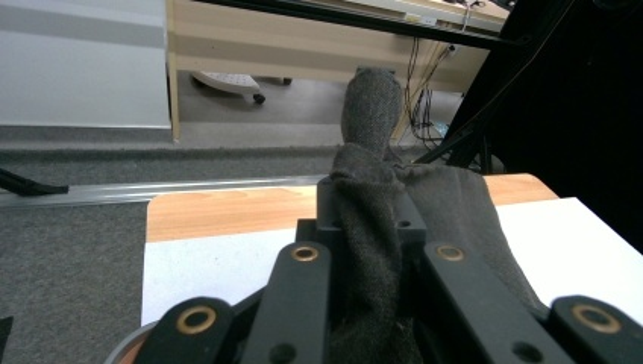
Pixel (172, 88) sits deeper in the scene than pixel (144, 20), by 21.2 centimetres.
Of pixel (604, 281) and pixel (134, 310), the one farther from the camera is pixel (134, 310).
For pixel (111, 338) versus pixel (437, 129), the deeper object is pixel (437, 129).
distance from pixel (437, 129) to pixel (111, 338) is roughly 195.8 centimetres
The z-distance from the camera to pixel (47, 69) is 107.1 centimetres.
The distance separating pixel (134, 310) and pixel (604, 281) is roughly 104.5 centimetres.
